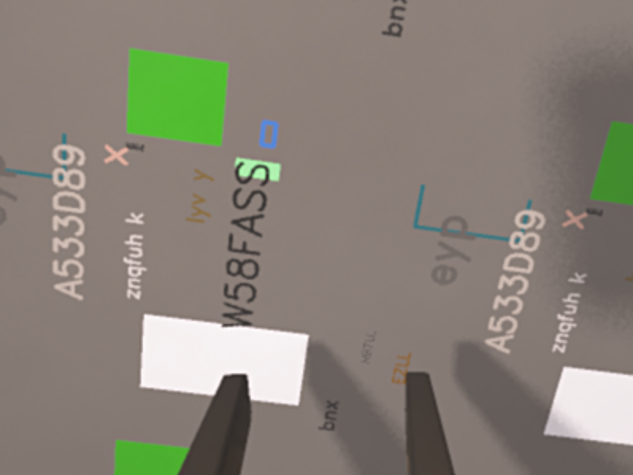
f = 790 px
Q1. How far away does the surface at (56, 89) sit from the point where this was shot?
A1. 15.2 cm

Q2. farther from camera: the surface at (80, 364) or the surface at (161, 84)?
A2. the surface at (80, 364)

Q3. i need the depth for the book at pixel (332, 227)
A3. 16.2 cm

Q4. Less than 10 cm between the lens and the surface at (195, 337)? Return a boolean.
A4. false

